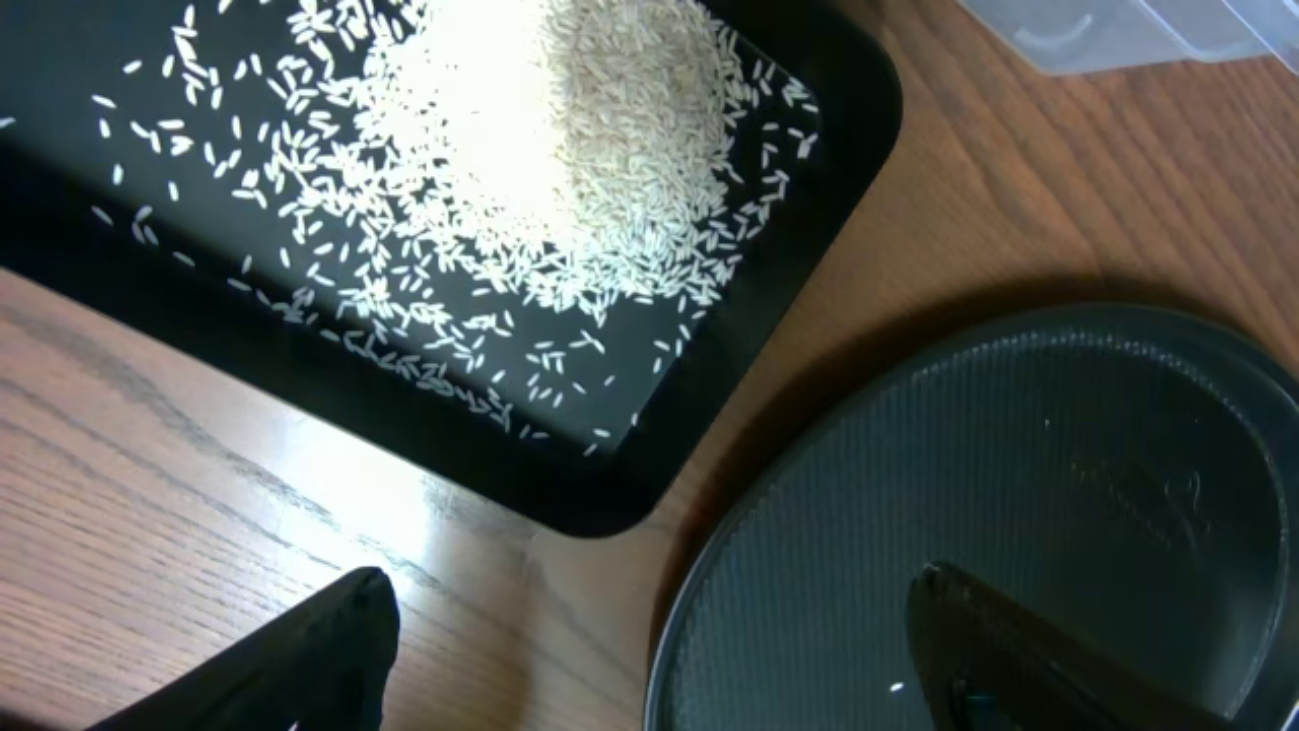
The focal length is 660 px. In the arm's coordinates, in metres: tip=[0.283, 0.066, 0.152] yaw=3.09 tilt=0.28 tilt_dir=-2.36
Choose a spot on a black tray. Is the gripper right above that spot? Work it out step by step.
Black tray: pixel (70, 41)
Where the gripper would land: (570, 351)
Gap right in the picture ≈ -0.147 m
Gap up in the picture ≈ 0.102 m
Picture right, in the arm's axes = (cos(yaw), sin(yaw)) = (cos(3.09), sin(3.09)) = (-0.999, 0.052)
Picture up, in the arm's axes = (-sin(yaw), cos(yaw)) = (-0.052, -0.999)
Move = gap right × picture right + gap up × picture up = -0.147 × (-0.999, 0.052) + 0.102 × (-0.052, -0.999) = (0.142, -0.110) m
Goal = tip + move = (0.283, 0.066) + (0.142, -0.110) = (0.425, -0.044) m
Length of the move = √(0.142² + (-0.110)²) = 0.180 m
Lined up (within 0.02 m)? 0.180 ≥ 0.02, so no
